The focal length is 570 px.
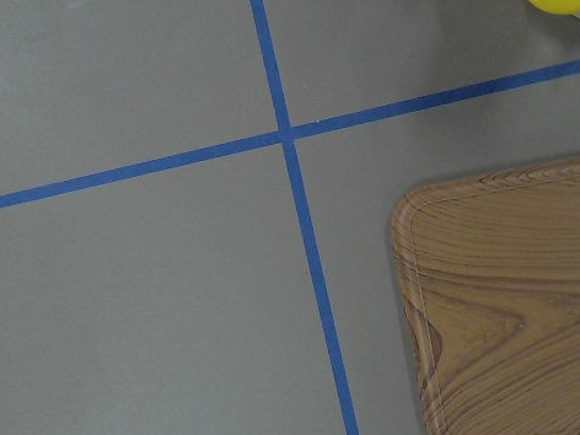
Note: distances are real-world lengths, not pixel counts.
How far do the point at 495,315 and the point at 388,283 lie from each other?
8.4cm

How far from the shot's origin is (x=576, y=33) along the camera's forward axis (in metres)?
0.438

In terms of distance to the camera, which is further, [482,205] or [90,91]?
[90,91]

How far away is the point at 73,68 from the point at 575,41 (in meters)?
0.399

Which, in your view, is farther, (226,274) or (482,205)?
(226,274)

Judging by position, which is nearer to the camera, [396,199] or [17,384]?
[396,199]

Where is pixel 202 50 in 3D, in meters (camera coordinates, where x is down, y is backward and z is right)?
(-0.134, -0.463, -0.071)

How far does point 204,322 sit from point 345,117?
0.204 m

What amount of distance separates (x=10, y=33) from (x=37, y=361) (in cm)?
27.7

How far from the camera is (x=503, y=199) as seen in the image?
1.422ft

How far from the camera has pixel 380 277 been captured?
45.9 cm

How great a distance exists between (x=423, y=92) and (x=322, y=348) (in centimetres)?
22.0

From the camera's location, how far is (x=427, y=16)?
0.447 metres

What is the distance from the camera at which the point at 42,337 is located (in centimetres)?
48.6

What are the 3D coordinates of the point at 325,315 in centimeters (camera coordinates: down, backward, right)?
(8.0, -46.4, 2.9)

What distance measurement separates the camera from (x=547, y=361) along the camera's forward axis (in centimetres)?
43.6

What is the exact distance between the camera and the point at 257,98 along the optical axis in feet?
1.511

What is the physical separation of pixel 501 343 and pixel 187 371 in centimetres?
25.5

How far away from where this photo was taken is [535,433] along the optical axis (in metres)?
0.440

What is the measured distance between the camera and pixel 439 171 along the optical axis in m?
0.451

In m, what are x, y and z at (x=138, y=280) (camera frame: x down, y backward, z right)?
(0.053, -0.476, -0.127)
